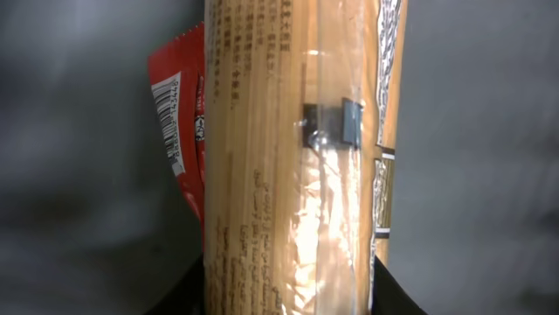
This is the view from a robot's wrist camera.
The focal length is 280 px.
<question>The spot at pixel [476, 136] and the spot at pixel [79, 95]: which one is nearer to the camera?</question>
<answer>the spot at pixel [79, 95]</answer>
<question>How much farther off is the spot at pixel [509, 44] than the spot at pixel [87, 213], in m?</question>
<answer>0.036 meters</answer>
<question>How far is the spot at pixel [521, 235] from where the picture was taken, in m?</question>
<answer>0.129 meters</answer>
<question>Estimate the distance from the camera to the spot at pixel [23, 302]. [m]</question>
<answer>0.089 meters</answer>
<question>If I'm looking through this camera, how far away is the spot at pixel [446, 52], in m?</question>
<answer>0.123 meters</answer>
